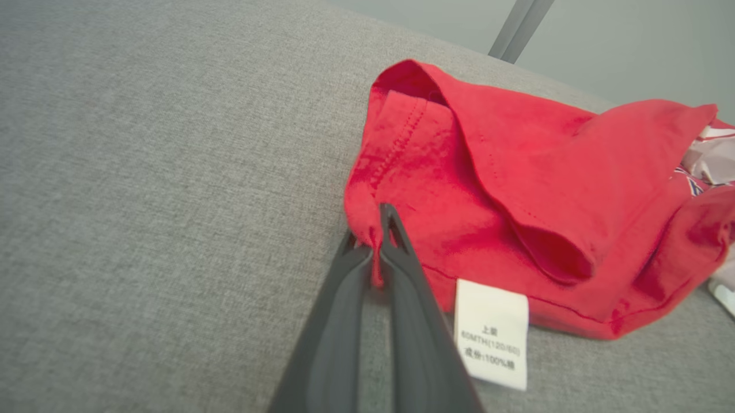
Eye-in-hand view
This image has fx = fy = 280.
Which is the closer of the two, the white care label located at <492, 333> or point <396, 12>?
white care label located at <492, 333>
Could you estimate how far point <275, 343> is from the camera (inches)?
3.7
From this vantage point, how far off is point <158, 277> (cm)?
9.5
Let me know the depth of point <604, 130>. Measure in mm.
158
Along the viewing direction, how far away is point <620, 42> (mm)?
543
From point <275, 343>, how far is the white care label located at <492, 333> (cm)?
7.3
